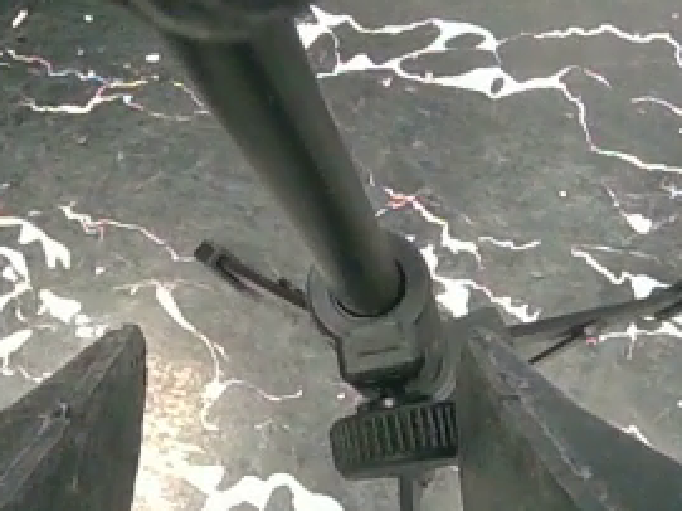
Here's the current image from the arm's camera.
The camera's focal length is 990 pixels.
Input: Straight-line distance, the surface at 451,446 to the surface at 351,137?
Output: 19.8 cm
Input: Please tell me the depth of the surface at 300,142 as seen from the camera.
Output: 8.3 cm
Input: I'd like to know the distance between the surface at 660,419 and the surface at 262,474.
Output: 12.4 cm
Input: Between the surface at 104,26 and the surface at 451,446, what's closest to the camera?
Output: the surface at 451,446
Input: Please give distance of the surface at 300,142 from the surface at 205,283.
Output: 24.9 cm
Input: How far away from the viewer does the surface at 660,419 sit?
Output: 30.8 cm
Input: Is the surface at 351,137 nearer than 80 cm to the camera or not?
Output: yes
